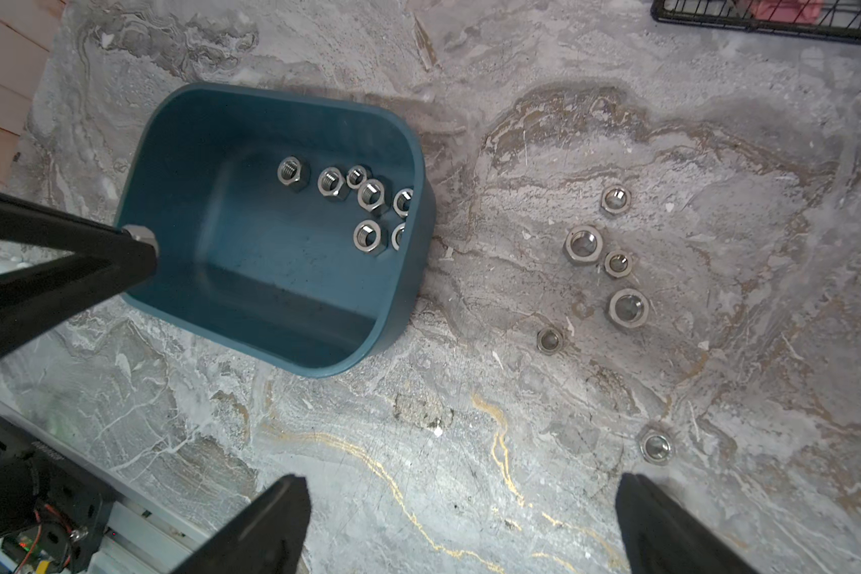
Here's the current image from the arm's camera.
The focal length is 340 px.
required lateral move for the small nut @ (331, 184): left
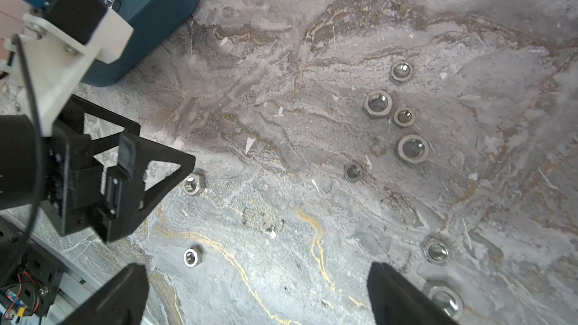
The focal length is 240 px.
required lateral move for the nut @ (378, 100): right
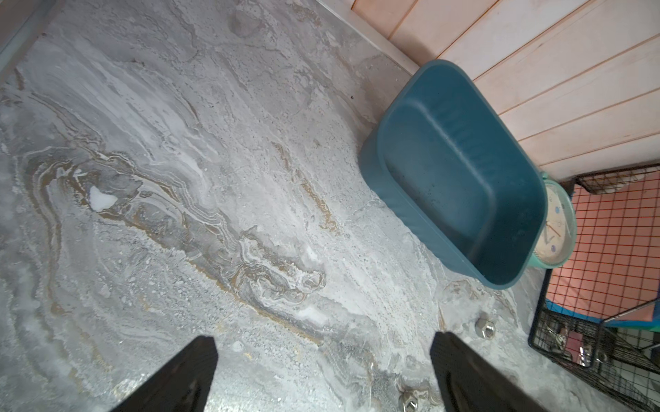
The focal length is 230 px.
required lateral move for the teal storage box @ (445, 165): right
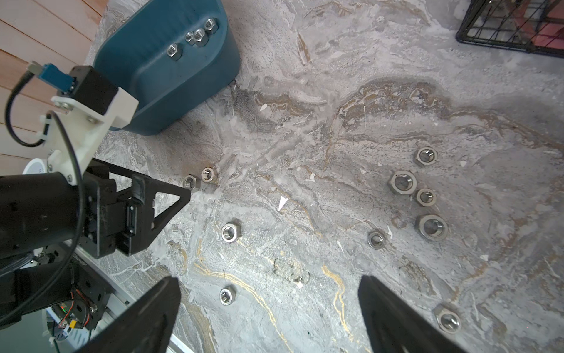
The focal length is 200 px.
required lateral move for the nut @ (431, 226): right
